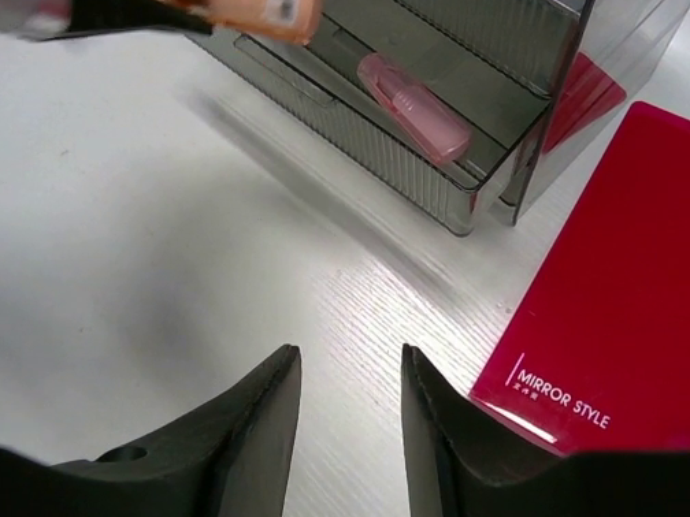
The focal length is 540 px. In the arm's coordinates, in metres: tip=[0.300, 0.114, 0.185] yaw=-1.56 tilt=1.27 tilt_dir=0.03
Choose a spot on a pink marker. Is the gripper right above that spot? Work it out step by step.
Pink marker: pixel (437, 130)
Where the gripper would land: (383, 440)
Gap right in the image ≈ 0.034 m
Gap up in the image ≈ 0.154 m
Image right, in the arm's axes = (cos(yaw), sin(yaw)) = (cos(-1.56), sin(-1.56)) = (0.011, -1.000)
Image up, in the arm's axes = (-sin(yaw), cos(yaw)) = (1.000, 0.011)
Move = gap right × image right + gap up × image up = 0.034 × (0.011, -1.000) + 0.154 × (1.000, 0.011) = (0.154, -0.032) m
Target = tip + move = (0.300, 0.114) + (0.154, -0.032) = (0.454, 0.082) m
Length of the move = √(0.154² + (-0.032)²) = 0.157 m
Lined up (within 0.02 m)? 0.157 ≥ 0.02, so no
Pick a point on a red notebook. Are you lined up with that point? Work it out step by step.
Red notebook: pixel (660, 328)
Where the gripper would land: (383, 440)
Gap right in the image ≈ 0.161 m
Gap up in the image ≈ 0.060 m
Image right, in the arm's axes = (cos(yaw), sin(yaw)) = (cos(-1.56), sin(-1.56)) = (0.011, -1.000)
Image up, in the arm's axes = (-sin(yaw), cos(yaw)) = (1.000, 0.011)
Move = gap right × image right + gap up × image up = 0.161 × (0.011, -1.000) + 0.060 × (1.000, 0.011) = (0.062, -0.160) m
Target = tip + move = (0.300, 0.114) + (0.062, -0.160) = (0.362, -0.046) m
Length of the move = √(0.062² + (-0.160)²) = 0.172 m
Lined up (within 0.02 m)? 0.172 ≥ 0.02, so no
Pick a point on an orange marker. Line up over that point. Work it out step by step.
Orange marker: pixel (277, 4)
Where the gripper would land: (383, 440)
Gap right in the image ≈ -0.037 m
Gap up in the image ≈ 0.162 m
Image right, in the arm's axes = (cos(yaw), sin(yaw)) = (cos(-1.56), sin(-1.56)) = (0.011, -1.000)
Image up, in the arm's axes = (-sin(yaw), cos(yaw)) = (1.000, 0.011)
Move = gap right × image right + gap up × image up = -0.037 × (0.011, -1.000) + 0.162 × (1.000, 0.011) = (0.162, 0.039) m
Target = tip + move = (0.300, 0.114) + (0.162, 0.039) = (0.462, 0.153) m
Length of the move = √(0.162² + 0.039²) = 0.167 m
Already lined up (within 0.02 m)? 0.167 ≥ 0.02, so no
